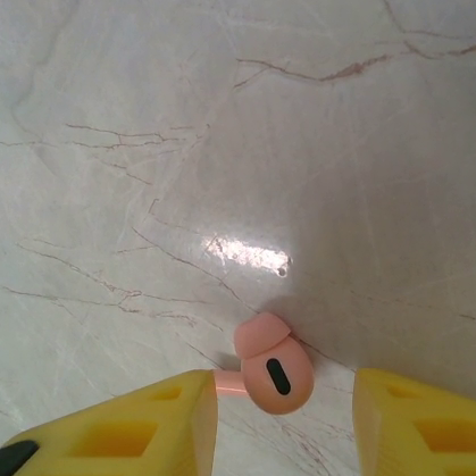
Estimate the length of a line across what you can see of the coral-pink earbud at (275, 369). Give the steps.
True size ≈ 1.9 cm
Edges: (235, 349), (312, 387)
Size in the image = √((312 - 235)² + (387 - 349)²) = 86 px
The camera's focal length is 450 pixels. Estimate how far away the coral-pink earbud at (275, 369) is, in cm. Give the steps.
Distance from the camera = focal length × true size / size in the image = 450 × 1.9 / 86 = 9.9 cm
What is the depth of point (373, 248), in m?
0.088
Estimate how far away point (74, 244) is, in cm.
12.7
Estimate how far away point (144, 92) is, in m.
0.100
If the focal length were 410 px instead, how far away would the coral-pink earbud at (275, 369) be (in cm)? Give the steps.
Distance from the camera = focal length × true size / size in the image = 410 × 1.9 / 86 = 9.1 cm
